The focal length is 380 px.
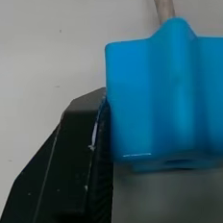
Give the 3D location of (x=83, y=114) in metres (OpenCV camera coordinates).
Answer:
(-0.006, 0.000, 0.076)

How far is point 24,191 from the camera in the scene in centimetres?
6.5

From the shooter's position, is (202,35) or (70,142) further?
(202,35)

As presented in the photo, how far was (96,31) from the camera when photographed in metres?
0.11

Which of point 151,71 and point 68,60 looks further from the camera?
point 68,60

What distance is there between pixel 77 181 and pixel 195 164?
3.4 centimetres

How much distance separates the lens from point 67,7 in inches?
4.50

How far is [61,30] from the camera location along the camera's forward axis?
112 mm

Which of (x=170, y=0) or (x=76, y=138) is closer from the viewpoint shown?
(x=76, y=138)

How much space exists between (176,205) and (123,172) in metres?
0.01

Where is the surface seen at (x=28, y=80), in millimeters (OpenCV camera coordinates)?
(-23, -9, 108)

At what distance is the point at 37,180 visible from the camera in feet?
0.22

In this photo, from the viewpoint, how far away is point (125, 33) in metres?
0.11

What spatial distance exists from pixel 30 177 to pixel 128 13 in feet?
0.21

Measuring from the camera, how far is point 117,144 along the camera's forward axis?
0.08 meters

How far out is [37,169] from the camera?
0.07 m

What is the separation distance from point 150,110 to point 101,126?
0.01 metres

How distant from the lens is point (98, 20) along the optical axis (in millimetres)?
112

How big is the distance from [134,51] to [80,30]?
0.03 metres

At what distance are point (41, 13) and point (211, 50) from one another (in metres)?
0.06

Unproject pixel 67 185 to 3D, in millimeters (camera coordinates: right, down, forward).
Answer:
(-7, 12, 64)
